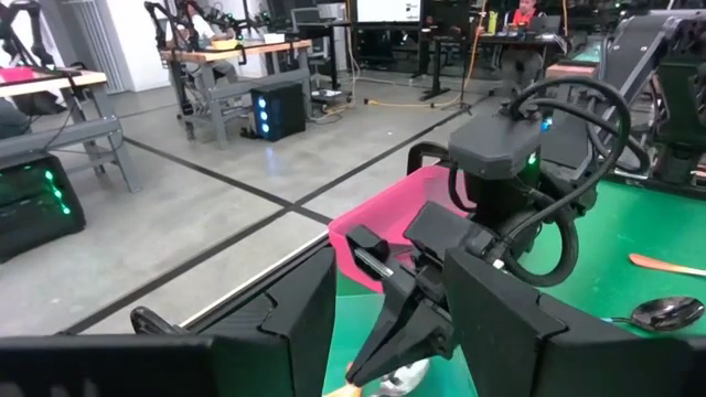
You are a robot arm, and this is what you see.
**Question:** quick one: wrist camera frame, up or down for the fingers to point at the dark metal spoon located at (667, 313)
Options: up | down
**Answer:** down

**Question:** Left or right of the gripper: the dark metal spoon located at (667, 313)?
Options: right | left
**Answer:** right

